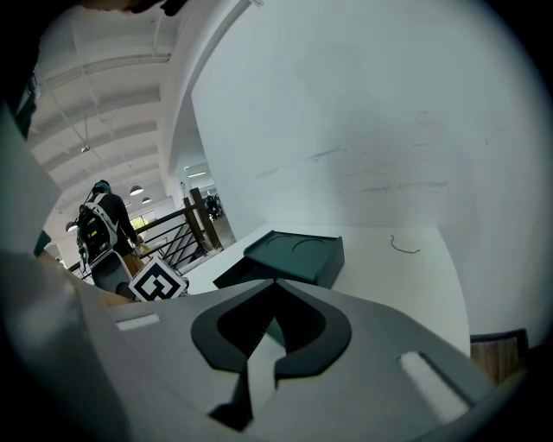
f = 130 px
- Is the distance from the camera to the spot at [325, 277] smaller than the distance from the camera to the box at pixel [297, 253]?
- yes
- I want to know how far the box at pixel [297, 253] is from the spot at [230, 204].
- 86.5 cm
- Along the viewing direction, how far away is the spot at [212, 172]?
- 104.2 cm
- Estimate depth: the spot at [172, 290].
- 14.3 cm
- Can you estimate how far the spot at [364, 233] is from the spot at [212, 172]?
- 117.1 cm
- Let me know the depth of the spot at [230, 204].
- 103.3 cm
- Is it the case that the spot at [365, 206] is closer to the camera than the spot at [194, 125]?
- yes
